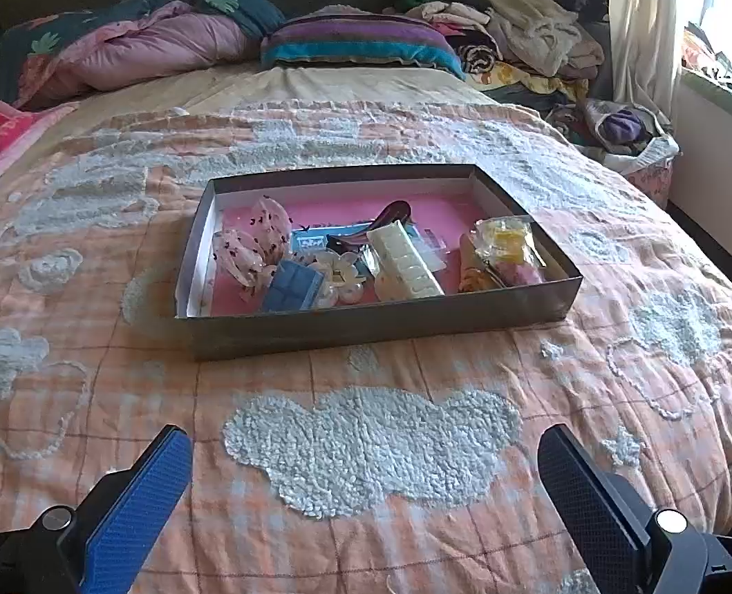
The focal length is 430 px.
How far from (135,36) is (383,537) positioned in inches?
57.08

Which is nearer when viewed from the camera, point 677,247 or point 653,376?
point 653,376

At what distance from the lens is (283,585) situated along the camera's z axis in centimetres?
17.6

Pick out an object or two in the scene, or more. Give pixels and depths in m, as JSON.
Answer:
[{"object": "orange checked quilt", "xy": [363, 530], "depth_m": 0.201}, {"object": "grey tray", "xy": [363, 327], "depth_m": 0.286}, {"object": "yellow packet", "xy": [504, 240], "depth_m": 0.318}, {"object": "blue case", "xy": [293, 288], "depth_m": 0.282}, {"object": "white pill-style organizer", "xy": [404, 264], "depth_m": 0.304}, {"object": "spotted pink pouch", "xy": [252, 240], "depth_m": 0.325}]

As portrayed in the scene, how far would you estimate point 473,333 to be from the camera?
12.43 inches

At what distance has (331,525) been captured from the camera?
0.20 meters

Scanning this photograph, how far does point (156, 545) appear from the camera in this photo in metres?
0.18

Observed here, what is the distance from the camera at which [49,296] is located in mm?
318

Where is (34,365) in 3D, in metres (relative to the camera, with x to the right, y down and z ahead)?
(-0.259, 0.050, 0.255)

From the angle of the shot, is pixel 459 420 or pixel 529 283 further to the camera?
pixel 529 283

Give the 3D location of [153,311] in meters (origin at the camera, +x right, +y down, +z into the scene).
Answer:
(-0.171, 0.010, 0.313)

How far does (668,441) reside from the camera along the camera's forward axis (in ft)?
0.80

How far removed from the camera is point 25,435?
0.21m

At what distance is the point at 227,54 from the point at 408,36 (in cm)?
57.6

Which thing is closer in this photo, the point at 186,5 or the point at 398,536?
the point at 398,536

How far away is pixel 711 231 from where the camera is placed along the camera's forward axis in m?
1.34

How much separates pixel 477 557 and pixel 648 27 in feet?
6.74

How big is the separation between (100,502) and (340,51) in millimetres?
1304
